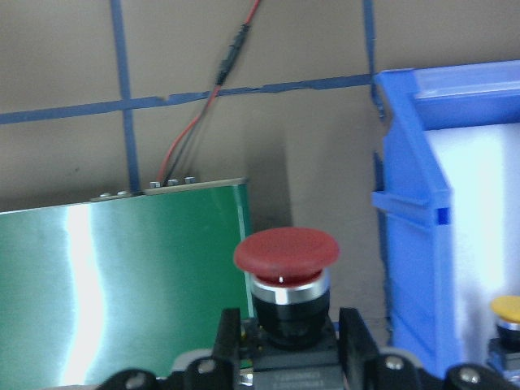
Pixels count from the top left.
Q1. Is the red-capped button @ 280,255 narrow enough for the robot's fingers, which open to 0.06 meters?
A1. Yes

Q2. From the viewpoint of the camera, is the yellow-capped button @ 506,305 to the right or left of the red-capped button @ 280,255?
A2. Right

Q3. In terms of distance from the camera, is the red-capped button @ 280,255 closer or farther than the yellow-capped button @ 506,305?
A3. Closer

